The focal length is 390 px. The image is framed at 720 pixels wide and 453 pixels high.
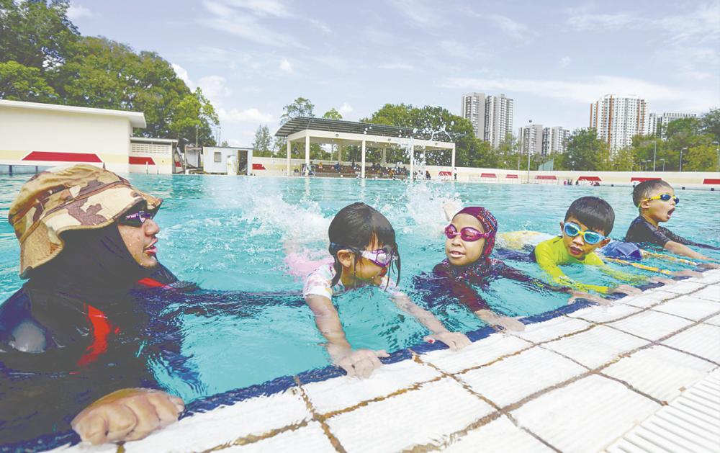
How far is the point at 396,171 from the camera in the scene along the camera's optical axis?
40312 millimetres

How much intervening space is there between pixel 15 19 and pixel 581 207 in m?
43.2

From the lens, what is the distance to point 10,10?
1206 inches

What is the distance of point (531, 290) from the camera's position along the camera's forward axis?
366 centimetres

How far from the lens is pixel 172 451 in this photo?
1.16 metres

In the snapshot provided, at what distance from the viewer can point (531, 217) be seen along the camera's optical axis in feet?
34.3

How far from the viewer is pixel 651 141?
2355 inches

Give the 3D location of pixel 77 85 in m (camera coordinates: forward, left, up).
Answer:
(32.53, 23.55, 11.76)

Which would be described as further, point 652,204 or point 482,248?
point 652,204

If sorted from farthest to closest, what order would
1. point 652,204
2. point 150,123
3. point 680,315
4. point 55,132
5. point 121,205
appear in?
point 150,123
point 55,132
point 652,204
point 680,315
point 121,205

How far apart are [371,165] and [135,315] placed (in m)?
43.5

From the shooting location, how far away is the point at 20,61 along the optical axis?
1251 inches

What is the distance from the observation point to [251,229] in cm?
694

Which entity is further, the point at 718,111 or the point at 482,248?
the point at 718,111

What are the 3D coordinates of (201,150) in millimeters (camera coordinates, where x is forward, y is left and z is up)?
(38781, 15701, 7582)

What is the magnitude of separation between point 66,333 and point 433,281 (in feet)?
8.69

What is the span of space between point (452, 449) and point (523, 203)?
1435 centimetres

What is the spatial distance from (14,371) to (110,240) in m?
0.58

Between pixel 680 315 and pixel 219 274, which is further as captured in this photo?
pixel 219 274

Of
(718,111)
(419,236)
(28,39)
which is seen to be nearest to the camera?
(419,236)

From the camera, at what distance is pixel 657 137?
60.7 metres

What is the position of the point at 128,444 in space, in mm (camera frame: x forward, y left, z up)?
(1175, 697, -657)

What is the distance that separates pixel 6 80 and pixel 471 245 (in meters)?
39.4
